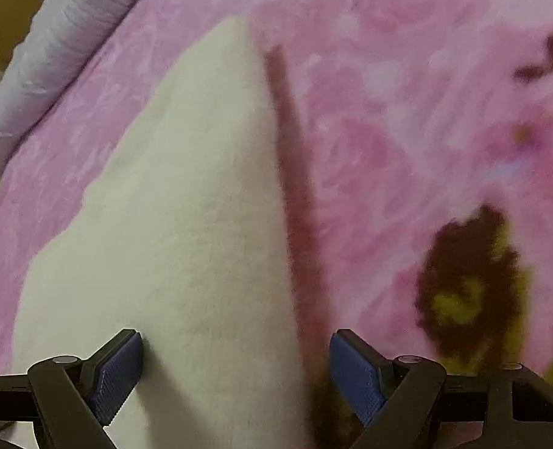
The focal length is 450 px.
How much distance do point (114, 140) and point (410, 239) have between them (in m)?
0.443

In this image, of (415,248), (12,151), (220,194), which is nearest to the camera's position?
(415,248)

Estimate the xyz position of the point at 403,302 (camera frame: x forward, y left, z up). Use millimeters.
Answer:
(155, -45, -27)

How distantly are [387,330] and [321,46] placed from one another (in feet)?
0.590

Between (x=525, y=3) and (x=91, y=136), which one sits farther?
(x=91, y=136)

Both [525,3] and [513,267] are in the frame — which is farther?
[525,3]

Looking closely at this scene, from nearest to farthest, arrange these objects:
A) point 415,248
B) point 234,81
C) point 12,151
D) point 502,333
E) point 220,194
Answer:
point 502,333, point 415,248, point 220,194, point 234,81, point 12,151

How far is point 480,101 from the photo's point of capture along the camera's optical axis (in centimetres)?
16.3

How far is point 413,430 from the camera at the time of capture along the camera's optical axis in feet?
0.226

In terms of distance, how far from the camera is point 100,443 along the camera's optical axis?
0.062m

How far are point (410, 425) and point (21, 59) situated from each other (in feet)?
3.771

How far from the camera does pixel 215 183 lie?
0.196m

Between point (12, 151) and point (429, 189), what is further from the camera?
point (12, 151)

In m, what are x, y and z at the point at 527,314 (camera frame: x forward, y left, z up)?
(0.120, -0.076, -0.026)

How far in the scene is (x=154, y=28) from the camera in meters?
0.595

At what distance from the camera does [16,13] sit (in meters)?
1.735

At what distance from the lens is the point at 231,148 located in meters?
0.210

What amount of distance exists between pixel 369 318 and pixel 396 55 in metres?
0.129

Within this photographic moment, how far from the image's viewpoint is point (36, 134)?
3.169ft

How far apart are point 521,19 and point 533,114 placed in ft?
0.171

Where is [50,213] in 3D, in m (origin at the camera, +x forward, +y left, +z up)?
(0.599, 0.322, 0.017)

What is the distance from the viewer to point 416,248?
0.526ft

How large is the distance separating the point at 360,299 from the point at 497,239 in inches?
2.25
